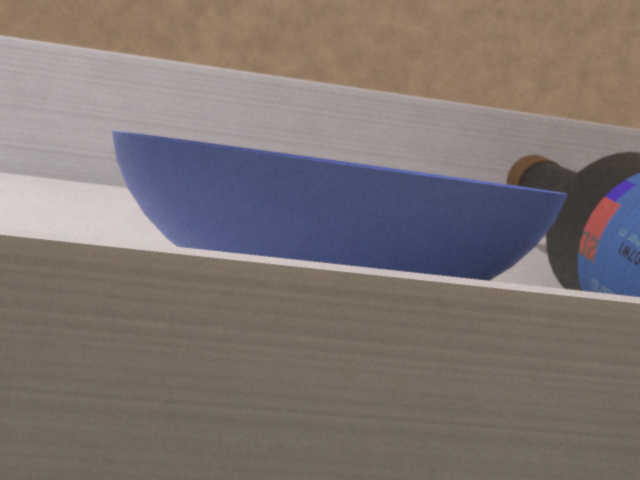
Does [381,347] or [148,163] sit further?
[148,163]

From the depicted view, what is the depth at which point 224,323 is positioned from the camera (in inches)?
9.18

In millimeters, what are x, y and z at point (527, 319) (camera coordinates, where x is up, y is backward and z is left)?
(-17, -246, -46)

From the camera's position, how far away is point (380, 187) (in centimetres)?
27.4

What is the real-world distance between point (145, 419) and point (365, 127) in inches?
16.49

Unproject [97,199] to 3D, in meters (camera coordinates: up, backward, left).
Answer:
(0.021, -0.581, 0.115)

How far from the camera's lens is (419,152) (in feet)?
2.12

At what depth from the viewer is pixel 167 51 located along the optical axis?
12.002ft

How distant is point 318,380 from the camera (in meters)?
0.24

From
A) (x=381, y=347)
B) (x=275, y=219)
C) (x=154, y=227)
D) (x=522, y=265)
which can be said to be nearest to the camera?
(x=381, y=347)

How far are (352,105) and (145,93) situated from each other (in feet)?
0.38

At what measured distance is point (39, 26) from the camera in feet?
12.09

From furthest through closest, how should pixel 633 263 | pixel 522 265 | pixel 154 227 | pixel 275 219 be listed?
pixel 522 265, pixel 154 227, pixel 633 263, pixel 275 219

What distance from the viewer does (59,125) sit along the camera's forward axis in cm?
60.4

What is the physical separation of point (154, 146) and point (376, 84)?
11.018ft

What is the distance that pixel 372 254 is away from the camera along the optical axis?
285mm

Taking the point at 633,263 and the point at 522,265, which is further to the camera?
the point at 522,265

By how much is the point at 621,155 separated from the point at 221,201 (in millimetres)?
277

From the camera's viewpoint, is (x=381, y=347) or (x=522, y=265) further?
(x=522, y=265)

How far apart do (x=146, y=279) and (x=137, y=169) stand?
0.270ft

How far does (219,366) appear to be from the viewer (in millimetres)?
235

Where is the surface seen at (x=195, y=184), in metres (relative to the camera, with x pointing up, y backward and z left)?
(0.014, -0.287, 0.032)

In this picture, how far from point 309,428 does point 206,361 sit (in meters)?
0.03
